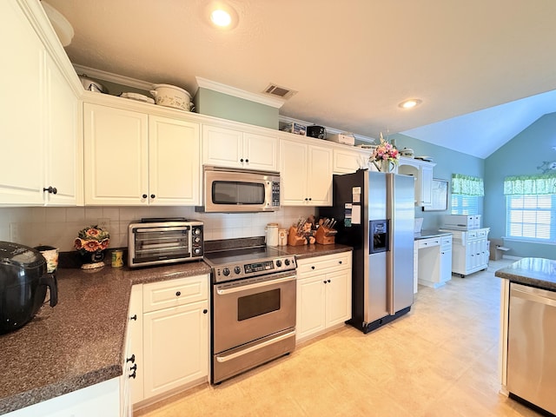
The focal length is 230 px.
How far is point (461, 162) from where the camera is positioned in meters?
5.86

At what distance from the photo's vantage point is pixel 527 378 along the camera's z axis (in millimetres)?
1611

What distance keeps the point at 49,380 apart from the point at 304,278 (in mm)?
1908

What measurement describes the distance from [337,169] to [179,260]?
7.19 ft

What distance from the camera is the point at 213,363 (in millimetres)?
1815

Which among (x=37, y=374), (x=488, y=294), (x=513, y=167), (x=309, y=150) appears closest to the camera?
(x=37, y=374)

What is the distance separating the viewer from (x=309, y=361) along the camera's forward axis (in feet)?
7.01

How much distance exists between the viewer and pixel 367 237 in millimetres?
2553

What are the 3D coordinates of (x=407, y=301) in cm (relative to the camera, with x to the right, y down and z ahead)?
(168, 121, 294)

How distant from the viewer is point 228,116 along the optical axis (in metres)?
2.28

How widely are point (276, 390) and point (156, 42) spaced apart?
2793mm

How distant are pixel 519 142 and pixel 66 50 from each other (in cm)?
917

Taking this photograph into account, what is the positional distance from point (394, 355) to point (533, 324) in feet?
3.64

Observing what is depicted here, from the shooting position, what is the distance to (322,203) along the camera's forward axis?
288cm

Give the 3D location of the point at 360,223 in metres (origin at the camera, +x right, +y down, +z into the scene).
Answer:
(0.95, 0.17, 2.60)

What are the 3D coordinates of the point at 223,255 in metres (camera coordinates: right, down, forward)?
(-0.53, 0.46, 2.21)

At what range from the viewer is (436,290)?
155 inches

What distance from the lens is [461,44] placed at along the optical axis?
165 centimetres

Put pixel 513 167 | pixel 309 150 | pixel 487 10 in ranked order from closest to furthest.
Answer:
pixel 487 10, pixel 309 150, pixel 513 167

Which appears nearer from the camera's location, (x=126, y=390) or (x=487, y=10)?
(x=126, y=390)

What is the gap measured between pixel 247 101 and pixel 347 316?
2.70m

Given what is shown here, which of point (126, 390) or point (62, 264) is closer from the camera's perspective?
point (126, 390)

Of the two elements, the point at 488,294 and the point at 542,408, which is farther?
the point at 488,294
